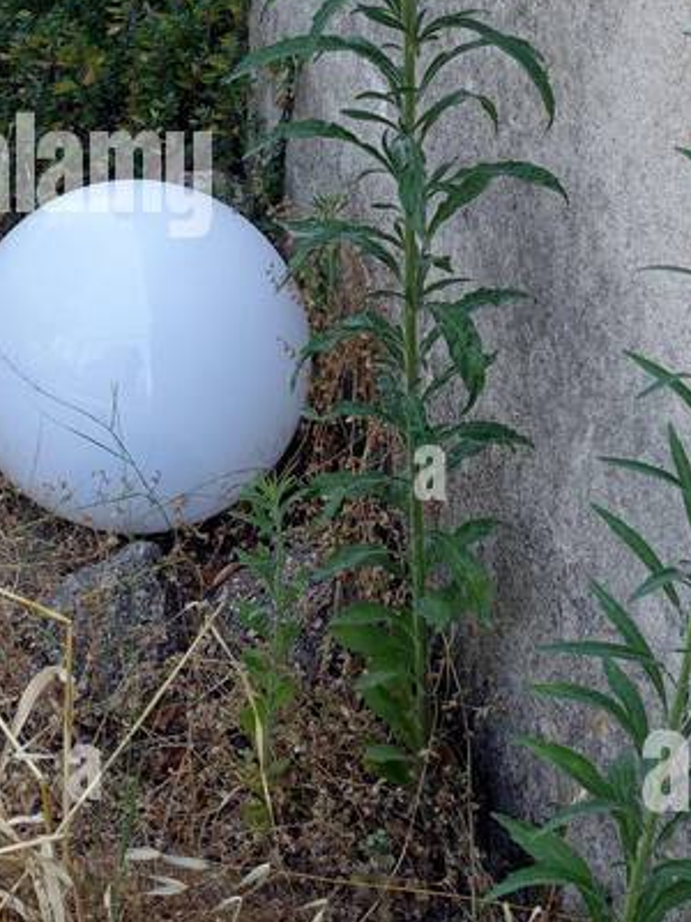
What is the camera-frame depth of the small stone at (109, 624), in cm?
275.2
